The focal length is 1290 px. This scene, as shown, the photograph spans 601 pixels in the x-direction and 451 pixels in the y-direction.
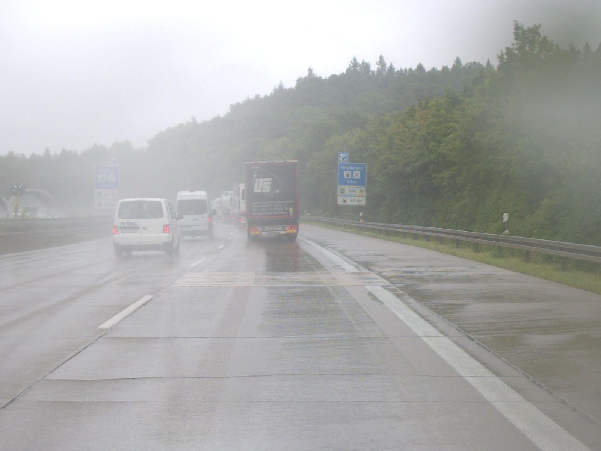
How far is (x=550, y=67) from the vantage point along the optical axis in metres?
63.1

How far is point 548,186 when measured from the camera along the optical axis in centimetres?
5109

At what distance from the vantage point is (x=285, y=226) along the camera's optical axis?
62537mm

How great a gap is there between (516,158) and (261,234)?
44.7ft

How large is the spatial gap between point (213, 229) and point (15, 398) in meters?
56.2

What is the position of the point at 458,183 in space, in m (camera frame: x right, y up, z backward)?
(8.68, 2.28, -70.69)

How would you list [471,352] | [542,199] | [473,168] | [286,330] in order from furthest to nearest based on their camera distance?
[473,168] > [286,330] > [542,199] > [471,352]

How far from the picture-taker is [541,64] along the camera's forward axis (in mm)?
62618

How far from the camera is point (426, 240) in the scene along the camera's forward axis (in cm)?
5219

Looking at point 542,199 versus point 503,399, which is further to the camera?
point 542,199

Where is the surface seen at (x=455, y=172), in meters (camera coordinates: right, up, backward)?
(8.67, 2.94, -71.78)

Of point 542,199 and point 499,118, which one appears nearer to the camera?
point 542,199

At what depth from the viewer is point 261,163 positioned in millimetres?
62117

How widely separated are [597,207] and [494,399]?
32.0 meters

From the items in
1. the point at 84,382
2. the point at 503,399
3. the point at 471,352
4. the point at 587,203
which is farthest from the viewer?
the point at 587,203

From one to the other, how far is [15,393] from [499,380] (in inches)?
163

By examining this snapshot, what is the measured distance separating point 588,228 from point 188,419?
3385 cm

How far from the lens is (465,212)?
70.6m

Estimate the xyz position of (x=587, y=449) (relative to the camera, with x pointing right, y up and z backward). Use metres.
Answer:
(1.82, -1.41, -8.17)

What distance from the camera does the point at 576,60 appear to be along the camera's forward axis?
68088 mm

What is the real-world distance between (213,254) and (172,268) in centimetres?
2230

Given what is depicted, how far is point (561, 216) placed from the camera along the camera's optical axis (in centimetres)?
4568

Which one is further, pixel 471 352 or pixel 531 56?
pixel 531 56
